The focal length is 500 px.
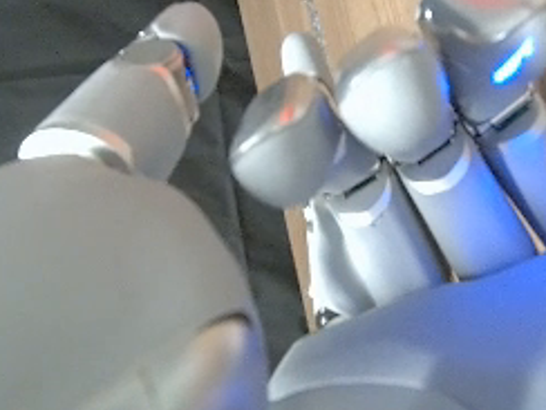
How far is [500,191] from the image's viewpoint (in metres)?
0.087

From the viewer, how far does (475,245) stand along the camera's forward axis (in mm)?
86

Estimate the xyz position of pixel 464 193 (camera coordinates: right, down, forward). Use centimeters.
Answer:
(3.4, -0.2, 8.4)

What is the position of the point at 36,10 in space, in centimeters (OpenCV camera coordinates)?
(-27.6, -21.7, 63.4)

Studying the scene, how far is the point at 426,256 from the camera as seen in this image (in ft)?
0.305

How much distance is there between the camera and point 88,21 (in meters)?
0.639

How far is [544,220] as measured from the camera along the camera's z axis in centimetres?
8.4

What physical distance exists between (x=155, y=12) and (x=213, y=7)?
2.82 inches

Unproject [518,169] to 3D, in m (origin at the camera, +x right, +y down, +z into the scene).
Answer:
(0.045, -0.006, 0.084)

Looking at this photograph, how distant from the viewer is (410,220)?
0.092 meters

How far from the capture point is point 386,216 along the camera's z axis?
0.091 meters

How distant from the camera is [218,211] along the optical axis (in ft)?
2.130

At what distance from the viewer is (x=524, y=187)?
85mm
